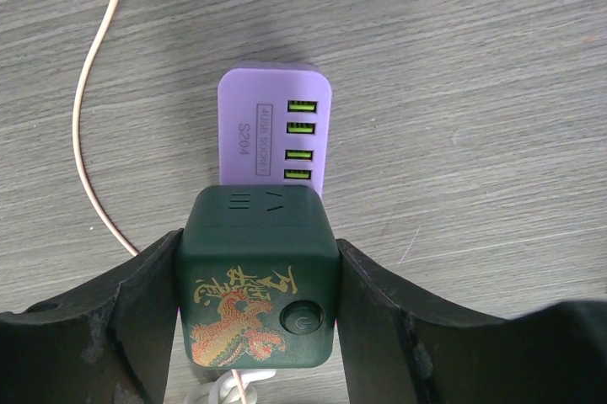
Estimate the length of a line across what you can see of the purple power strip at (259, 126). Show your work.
True size ≈ 4.7 cm
Opposite edges: (219, 123), (328, 132)
Size in pixels = √((328 − 219)² + (132 − 123)²) = 109 px
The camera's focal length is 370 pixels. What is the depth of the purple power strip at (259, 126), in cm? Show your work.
Distance from the camera = focal length × true size ÷ size in pixels = 370 × 4.7 ÷ 109 = 16.0 cm
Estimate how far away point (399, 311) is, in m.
0.074
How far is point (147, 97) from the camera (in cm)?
18.5
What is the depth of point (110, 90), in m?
0.184
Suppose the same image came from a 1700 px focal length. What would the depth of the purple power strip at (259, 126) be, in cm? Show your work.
Distance from the camera = focal length × true size ÷ size in pixels = 1700 × 4.7 ÷ 109 = 73.3 cm
